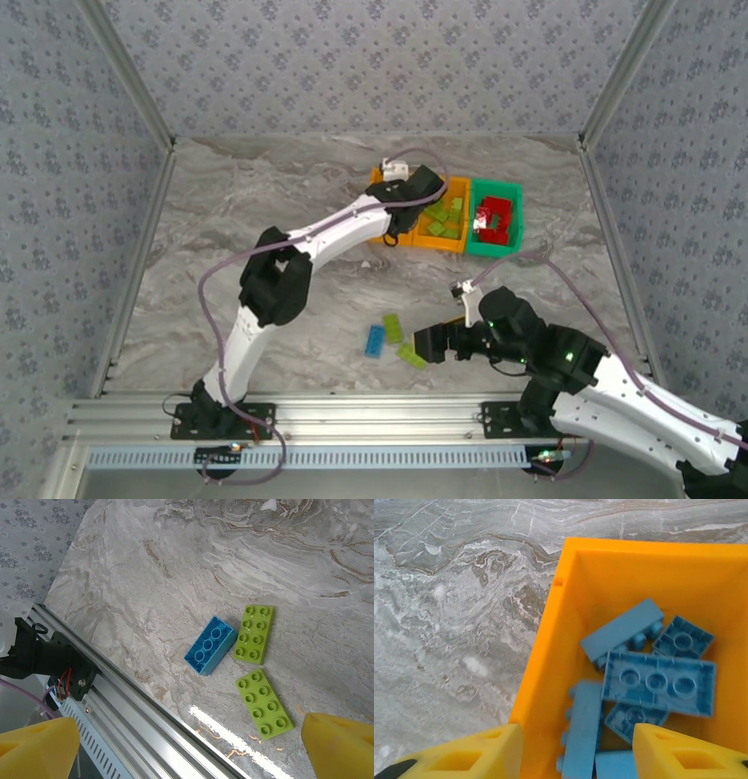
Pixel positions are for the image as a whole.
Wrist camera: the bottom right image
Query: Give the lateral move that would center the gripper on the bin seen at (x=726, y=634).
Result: 94 mm to the right
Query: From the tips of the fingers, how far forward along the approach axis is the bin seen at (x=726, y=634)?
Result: ~72 mm
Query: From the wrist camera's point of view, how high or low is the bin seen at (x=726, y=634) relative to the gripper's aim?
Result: 14 mm up
